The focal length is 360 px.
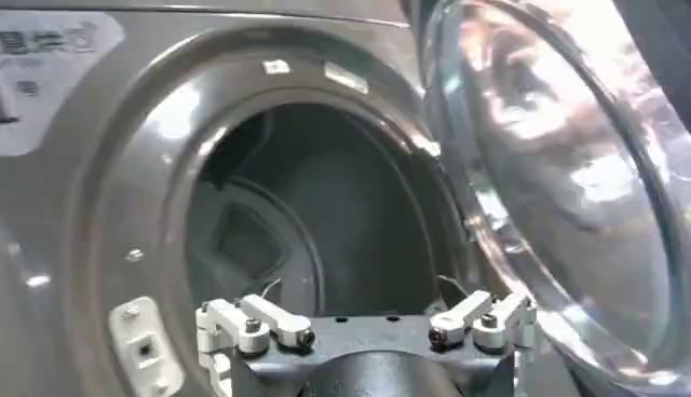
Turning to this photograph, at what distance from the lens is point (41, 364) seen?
269mm

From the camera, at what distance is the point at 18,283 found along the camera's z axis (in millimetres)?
270

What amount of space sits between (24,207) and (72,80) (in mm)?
120

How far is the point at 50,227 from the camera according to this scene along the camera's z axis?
28.7 cm

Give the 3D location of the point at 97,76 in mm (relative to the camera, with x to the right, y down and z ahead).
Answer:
(-230, -118, 327)

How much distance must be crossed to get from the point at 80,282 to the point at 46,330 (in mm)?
40

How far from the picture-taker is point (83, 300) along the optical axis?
29.5cm

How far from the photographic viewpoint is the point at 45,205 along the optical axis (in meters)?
0.287

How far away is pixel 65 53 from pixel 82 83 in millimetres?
30

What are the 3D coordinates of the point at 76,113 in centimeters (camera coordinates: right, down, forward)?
(-23.9, -7.9, 31.2)

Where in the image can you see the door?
(551, 183)

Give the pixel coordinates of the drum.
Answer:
(293, 216)

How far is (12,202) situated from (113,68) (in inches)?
5.77

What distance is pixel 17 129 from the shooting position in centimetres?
28.9

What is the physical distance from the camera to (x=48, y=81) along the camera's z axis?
307 millimetres

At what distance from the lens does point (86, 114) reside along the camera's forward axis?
1.038ft
